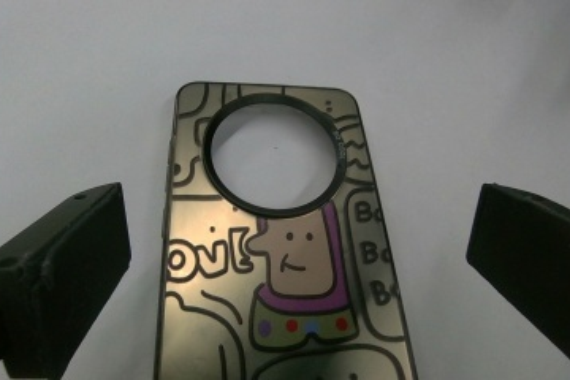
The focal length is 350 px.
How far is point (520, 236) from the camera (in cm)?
6.6
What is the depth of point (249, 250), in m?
0.12
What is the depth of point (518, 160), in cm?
16.2
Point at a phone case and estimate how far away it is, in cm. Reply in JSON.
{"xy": [281, 309], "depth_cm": 10.8}
